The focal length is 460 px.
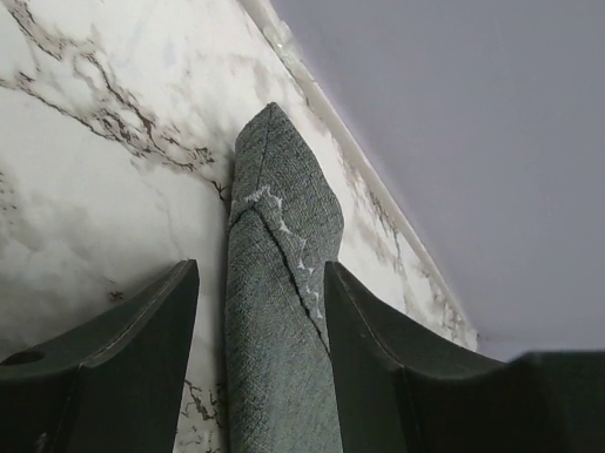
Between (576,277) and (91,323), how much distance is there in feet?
1.413

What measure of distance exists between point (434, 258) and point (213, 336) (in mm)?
311

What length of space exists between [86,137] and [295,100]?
11.7cm

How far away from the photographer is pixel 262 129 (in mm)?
158

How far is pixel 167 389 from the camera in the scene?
110 mm

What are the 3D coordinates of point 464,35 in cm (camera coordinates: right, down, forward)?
(7.4, -8.8, 21.2)

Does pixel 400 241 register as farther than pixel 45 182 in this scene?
Yes

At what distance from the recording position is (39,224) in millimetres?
109

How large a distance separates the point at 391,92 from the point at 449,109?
0.111 ft

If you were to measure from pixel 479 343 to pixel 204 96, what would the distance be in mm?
602

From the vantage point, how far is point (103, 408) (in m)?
0.071

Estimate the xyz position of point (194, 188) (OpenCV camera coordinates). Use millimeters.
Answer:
(-37, -13, 157)

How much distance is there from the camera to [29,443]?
0.054 metres

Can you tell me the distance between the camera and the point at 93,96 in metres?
0.122

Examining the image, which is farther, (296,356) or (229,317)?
(296,356)

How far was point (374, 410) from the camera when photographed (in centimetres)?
7.7

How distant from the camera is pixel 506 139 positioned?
0.270m

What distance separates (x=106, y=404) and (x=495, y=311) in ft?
1.757

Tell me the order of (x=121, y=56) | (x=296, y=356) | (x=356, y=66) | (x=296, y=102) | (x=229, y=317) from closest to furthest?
(x=121, y=56) → (x=229, y=317) → (x=296, y=356) → (x=296, y=102) → (x=356, y=66)

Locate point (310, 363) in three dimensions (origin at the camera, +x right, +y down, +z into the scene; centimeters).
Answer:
(0.3, 6.1, 20.8)

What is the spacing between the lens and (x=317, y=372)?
21.2 cm

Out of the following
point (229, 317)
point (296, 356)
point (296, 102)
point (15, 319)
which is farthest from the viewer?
point (296, 102)

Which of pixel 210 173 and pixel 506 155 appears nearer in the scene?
pixel 210 173
